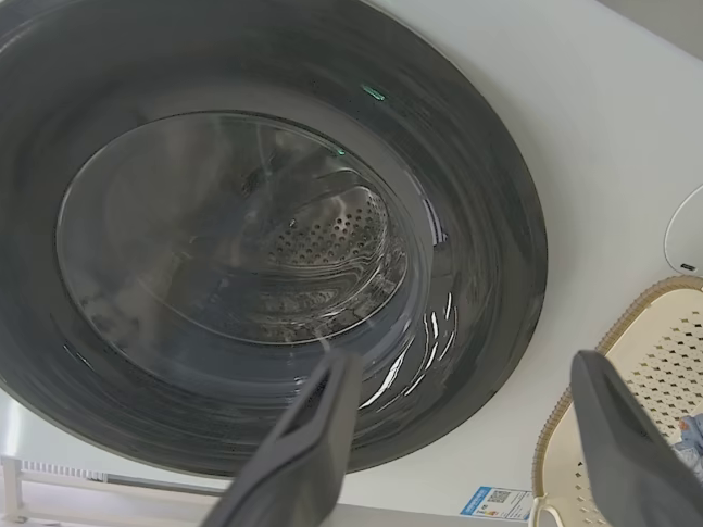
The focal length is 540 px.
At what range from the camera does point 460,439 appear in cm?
58.1

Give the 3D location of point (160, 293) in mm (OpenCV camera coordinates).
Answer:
(-169, 28, 520)

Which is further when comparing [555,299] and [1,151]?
[555,299]

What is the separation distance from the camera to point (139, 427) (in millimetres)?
532

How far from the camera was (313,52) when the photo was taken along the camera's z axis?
0.339 m

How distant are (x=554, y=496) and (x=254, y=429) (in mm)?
303

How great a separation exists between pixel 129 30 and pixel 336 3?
0.122m

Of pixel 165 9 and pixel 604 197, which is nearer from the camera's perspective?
pixel 165 9

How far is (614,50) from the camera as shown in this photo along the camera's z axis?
362 millimetres

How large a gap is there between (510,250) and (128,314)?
338 mm

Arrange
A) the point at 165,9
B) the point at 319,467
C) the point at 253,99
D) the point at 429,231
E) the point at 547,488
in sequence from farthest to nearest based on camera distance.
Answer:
the point at 547,488 > the point at 429,231 > the point at 253,99 > the point at 165,9 > the point at 319,467

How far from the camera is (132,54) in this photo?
35.2 cm

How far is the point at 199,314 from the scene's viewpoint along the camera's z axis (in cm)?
54.5

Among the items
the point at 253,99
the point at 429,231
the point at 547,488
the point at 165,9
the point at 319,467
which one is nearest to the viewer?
the point at 319,467

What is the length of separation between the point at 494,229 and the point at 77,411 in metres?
0.394

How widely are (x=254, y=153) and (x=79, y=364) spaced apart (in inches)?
9.31

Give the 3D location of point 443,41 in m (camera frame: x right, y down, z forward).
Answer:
(0.063, -0.150, 0.364)

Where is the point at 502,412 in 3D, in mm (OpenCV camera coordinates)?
(162, 161, 559)

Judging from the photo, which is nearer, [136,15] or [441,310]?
[136,15]

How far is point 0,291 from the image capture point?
449 mm

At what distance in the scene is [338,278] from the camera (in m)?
0.530

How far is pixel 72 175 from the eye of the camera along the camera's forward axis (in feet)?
1.396

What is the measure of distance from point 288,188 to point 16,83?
0.631 feet
